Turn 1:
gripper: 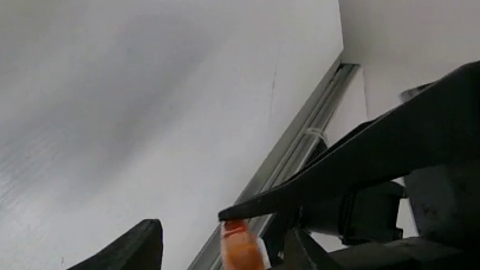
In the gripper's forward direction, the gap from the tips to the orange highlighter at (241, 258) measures 0.5 cm.
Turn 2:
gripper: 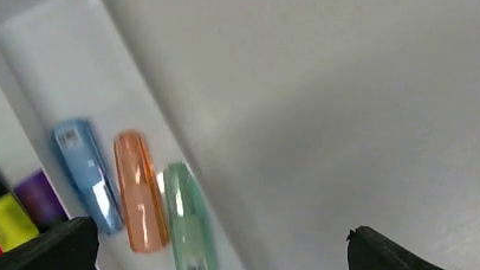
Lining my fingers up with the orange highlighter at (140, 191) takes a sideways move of 6.2 cm to the left.
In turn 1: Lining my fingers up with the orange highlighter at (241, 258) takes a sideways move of 0.7 cm to the right.
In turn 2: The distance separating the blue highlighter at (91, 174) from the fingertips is 19.4 cm.
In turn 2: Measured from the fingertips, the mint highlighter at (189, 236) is 18.4 cm away.
